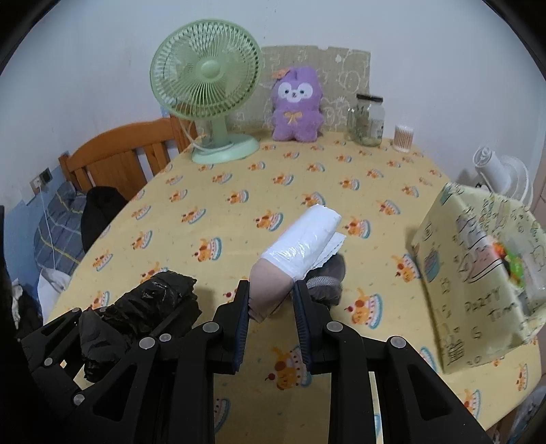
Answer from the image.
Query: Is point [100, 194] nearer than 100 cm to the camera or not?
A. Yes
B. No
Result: A.
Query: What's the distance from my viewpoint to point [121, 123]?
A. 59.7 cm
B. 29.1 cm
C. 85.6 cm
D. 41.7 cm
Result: A.
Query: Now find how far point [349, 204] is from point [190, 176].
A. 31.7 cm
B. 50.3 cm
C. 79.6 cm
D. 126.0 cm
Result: A.
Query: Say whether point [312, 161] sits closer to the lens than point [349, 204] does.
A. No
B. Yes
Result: A.
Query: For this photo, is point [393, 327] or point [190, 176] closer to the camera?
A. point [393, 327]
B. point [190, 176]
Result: A.
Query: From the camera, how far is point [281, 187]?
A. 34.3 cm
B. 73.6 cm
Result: A.
